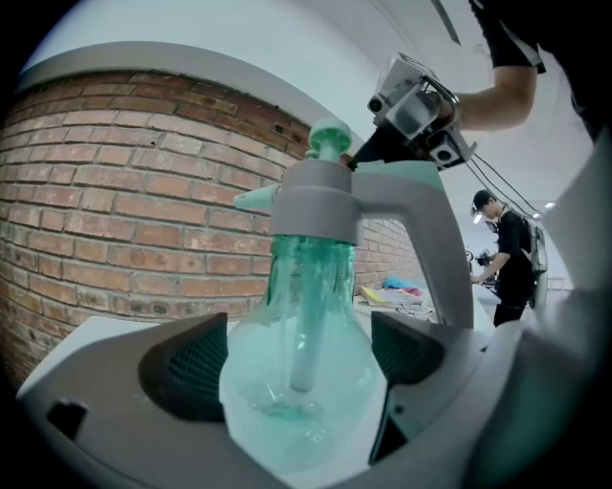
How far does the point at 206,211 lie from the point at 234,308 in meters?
0.265

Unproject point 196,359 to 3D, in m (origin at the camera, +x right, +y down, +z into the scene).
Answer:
(-0.047, 0.050, 0.044)

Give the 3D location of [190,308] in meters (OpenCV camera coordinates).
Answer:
(-0.281, 0.157, 0.284)

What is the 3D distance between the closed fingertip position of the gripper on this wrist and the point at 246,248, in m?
0.316

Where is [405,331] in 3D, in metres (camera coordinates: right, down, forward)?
(0.044, 0.038, 0.050)

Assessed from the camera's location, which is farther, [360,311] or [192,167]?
[360,311]

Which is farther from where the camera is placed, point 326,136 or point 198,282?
point 198,282

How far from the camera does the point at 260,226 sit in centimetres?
39.8

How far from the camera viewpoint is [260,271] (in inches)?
15.70

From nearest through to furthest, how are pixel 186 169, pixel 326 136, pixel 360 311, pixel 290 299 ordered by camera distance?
pixel 290 299 < pixel 326 136 < pixel 186 169 < pixel 360 311

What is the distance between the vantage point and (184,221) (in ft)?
0.920

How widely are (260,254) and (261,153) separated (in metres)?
0.311

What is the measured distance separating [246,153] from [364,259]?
0.701m

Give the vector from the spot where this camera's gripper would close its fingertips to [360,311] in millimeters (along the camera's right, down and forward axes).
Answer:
(196, 195, 381)

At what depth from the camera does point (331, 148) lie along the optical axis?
9.1 centimetres

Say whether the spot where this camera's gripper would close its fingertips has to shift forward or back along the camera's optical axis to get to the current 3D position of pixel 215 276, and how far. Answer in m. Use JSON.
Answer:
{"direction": "forward", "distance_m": 0.215}

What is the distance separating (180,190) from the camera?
0.270 meters

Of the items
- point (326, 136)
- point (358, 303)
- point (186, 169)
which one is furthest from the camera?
point (358, 303)

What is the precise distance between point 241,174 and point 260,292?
34.2cm

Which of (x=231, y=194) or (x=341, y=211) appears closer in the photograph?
(x=341, y=211)

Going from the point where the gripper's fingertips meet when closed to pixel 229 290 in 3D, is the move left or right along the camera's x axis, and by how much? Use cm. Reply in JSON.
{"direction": "left", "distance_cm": 20.5}

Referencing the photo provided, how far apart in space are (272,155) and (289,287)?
472 mm

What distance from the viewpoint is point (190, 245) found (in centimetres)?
29.1

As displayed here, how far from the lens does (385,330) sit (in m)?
0.063

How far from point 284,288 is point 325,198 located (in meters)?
0.050

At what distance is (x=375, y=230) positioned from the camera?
803 mm

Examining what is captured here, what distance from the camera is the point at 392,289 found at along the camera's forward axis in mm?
723
